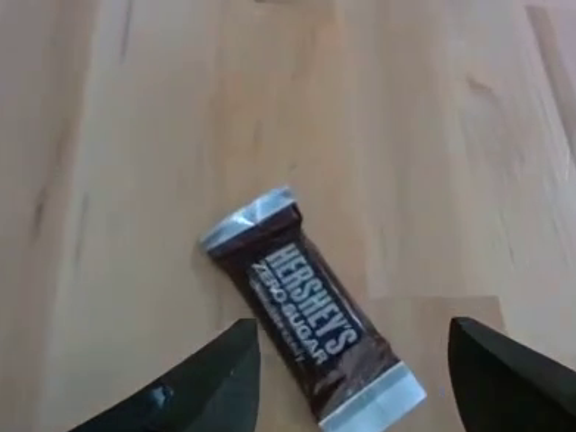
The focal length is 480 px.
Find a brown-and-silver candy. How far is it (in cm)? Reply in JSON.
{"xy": [311, 320], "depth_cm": 13.7}
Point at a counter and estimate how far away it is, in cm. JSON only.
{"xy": [31, 177], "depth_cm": 14.7}
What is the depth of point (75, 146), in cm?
15.4
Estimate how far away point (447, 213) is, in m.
0.165
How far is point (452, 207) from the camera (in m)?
0.167
